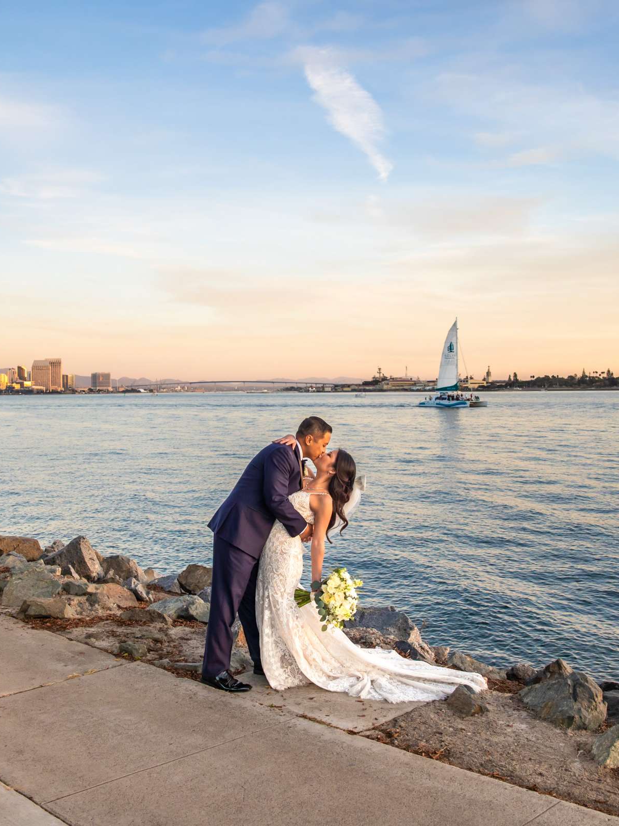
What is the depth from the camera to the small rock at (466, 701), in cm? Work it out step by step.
Edge pixels: (457, 686), (478, 714)
Real size parallel to the image plane ≈ 25.9 cm
Size in pixels = √((478 − 457)² + (714 − 686)²) = 35 px
Focal length ≈ 750 px
Distance = focal length × real size ÷ size in pixels = 750 × 25.9 ÷ 35 = 555.0 cm
